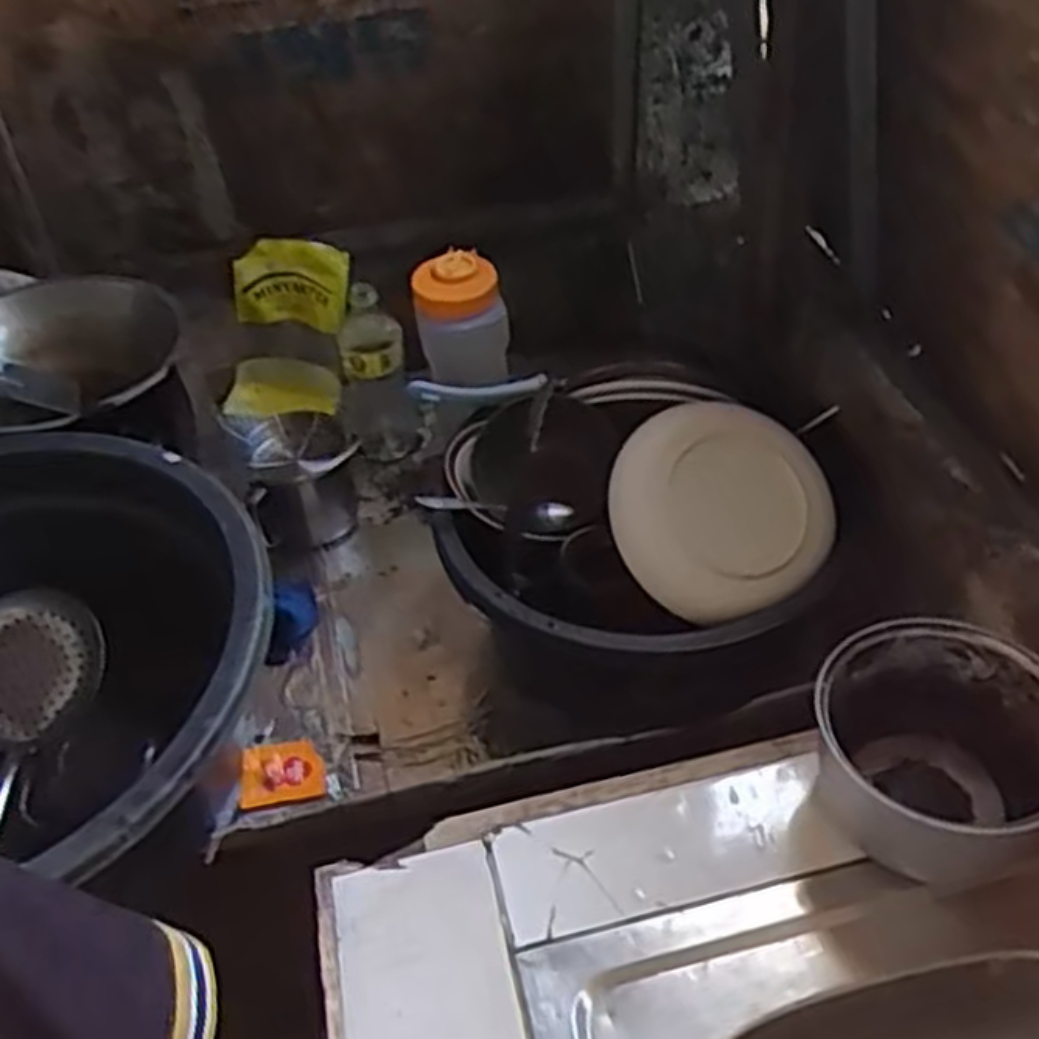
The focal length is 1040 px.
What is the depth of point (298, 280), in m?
1.407
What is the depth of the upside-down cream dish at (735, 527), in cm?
96.2
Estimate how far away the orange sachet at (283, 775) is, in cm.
104.2
